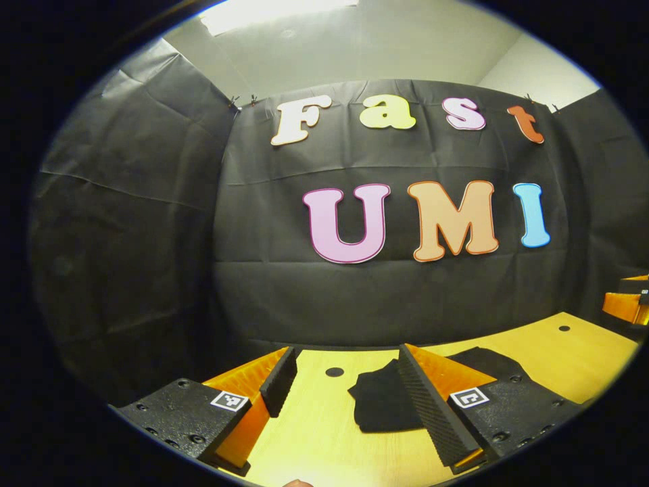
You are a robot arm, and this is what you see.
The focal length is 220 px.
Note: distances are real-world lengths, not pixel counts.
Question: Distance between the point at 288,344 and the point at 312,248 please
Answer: 42.3cm.

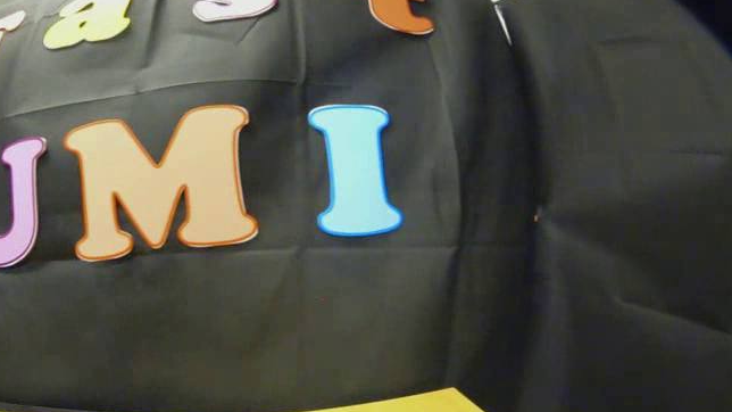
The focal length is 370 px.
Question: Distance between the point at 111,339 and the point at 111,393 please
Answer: 13.1cm.

